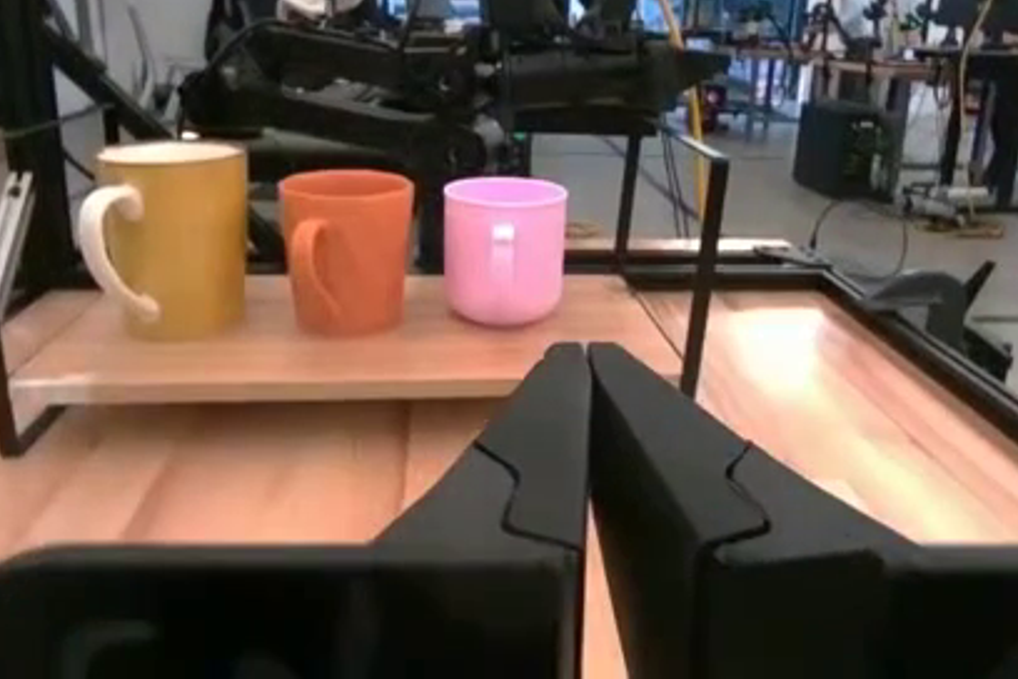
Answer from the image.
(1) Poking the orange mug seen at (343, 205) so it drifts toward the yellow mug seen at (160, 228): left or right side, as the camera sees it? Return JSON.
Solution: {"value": "right"}
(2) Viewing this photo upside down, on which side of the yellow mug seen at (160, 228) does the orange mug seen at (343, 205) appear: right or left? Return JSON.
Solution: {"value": "left"}
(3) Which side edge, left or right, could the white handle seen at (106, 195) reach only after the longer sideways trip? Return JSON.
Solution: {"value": "right"}
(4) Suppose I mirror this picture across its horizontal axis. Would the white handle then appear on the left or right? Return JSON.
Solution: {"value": "left"}
